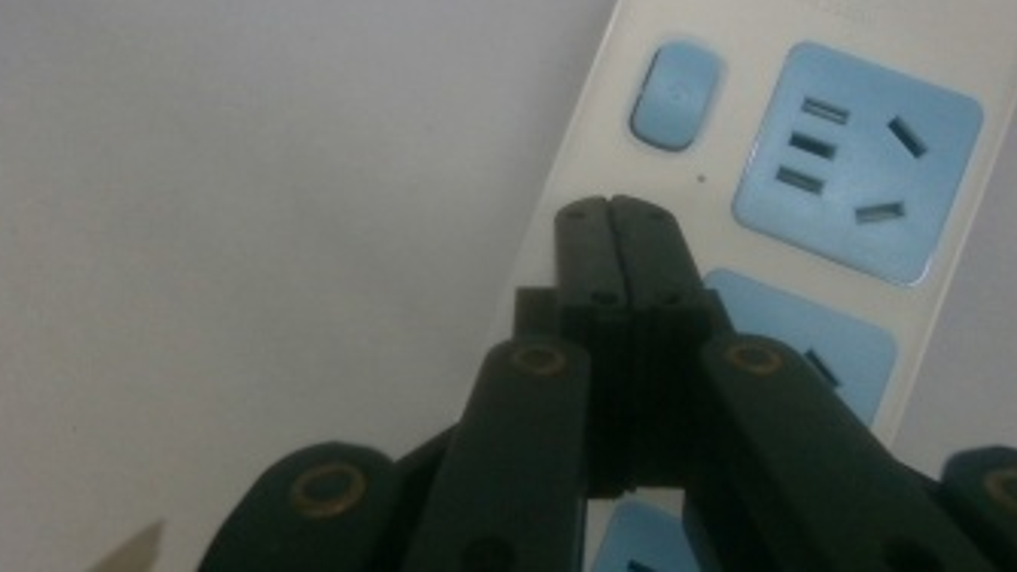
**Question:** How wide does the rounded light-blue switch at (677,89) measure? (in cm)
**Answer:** 1.2 cm

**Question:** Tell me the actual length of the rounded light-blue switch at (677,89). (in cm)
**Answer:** 1.9 cm

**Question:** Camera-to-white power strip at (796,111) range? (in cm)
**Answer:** 11.5 cm

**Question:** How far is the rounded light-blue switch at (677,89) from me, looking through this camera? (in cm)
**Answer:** 11.6 cm

